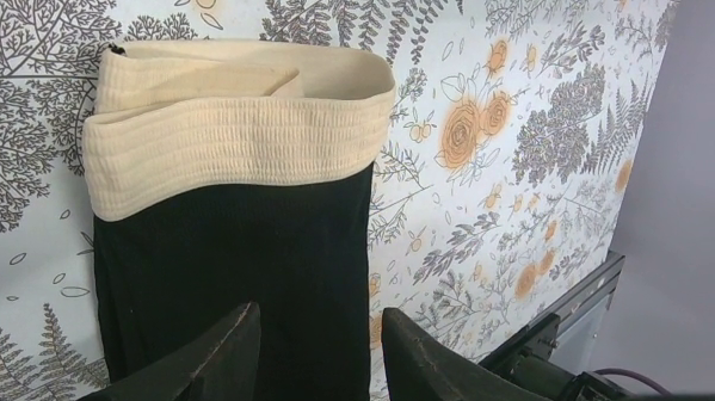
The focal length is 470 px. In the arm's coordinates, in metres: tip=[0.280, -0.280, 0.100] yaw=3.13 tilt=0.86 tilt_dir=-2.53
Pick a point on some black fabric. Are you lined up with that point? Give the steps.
Black fabric: at (215, 248)
Spot straight below the gripper: (204, 251)
Error right in the image ~ 0.005 m
Error up in the image ~ 0.000 m
Image right, in the arm's axes = (cos(yaw), sin(yaw)) = (cos(3.13), sin(3.13)) = (-1.000, 0.012)
Image up, in the arm's axes = (-sin(yaw), cos(yaw)) = (-0.012, -1.000)
Move = error right * image right + error up * image up = 0.005 * (-1.000, 0.012) + 0.000 * (-0.012, -1.000) = (-0.005, 0.000) m
Goal = tip + move = (0.280, -0.280) + (-0.005, 0.000) = (0.275, -0.280) m
Length of the move = sqrt((-0.005)**2 + 0.000**2) = 0.005 m
Lined up (within 0.02 m)? 0.005 < 0.02, so yes
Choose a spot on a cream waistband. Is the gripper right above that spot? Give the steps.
Cream waistband: at (193, 115)
Spot straight below the gripper: (204, 251)
Error right in the image ~ -0.006 m
Error up in the image ~ 0.057 m
Image right, in the arm's axes = (cos(yaw), sin(yaw)) = (cos(3.13), sin(3.13)) = (-1.000, 0.012)
Image up, in the arm's axes = (-sin(yaw), cos(yaw)) = (-0.012, -1.000)
Move = error right * image right + error up * image up = -0.006 * (-1.000, 0.012) + 0.057 * (-0.012, -1.000) = (0.005, -0.057) m
Goal = tip + move = (0.280, -0.280) + (0.005, -0.057) = (0.285, -0.337) m
Length of the move = sqrt(0.005**2 + (-0.057)**2) = 0.057 m
Lined up (within 0.02 m)? 0.057 >= 0.02, so no
